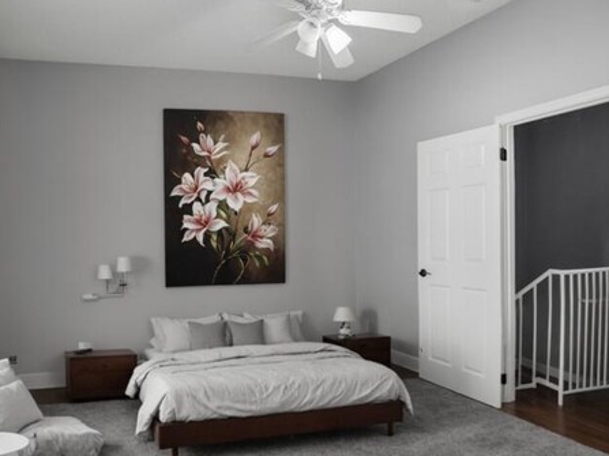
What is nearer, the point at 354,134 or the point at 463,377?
the point at 463,377

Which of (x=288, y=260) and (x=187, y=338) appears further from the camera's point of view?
(x=288, y=260)

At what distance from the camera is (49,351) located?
6254 mm

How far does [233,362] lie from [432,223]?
6.83 ft

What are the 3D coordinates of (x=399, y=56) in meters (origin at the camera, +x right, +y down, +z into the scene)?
(0.85, -1.53, 6.21)

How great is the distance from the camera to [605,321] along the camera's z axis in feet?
17.8

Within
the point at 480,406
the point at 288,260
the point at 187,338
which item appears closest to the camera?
the point at 480,406

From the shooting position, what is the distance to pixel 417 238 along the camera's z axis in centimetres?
607

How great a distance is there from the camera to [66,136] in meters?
6.38

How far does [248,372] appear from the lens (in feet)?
14.1

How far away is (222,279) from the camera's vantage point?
265 inches

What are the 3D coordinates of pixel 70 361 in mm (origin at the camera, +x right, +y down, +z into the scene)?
(-1852, 1059, 5653)

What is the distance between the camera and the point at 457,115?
550cm

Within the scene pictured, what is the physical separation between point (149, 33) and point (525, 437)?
3.99 meters

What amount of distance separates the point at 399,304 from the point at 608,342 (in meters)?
1.85

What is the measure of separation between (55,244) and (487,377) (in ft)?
12.7

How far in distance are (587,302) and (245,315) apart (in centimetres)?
299

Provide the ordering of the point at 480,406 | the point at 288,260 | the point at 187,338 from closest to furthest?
the point at 480,406, the point at 187,338, the point at 288,260

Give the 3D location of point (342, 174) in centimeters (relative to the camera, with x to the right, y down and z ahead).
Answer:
(40, -55, 721)

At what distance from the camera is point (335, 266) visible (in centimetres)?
714

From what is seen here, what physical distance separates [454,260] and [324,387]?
1.78 meters

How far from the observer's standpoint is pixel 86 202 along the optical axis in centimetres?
642

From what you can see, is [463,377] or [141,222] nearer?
[463,377]
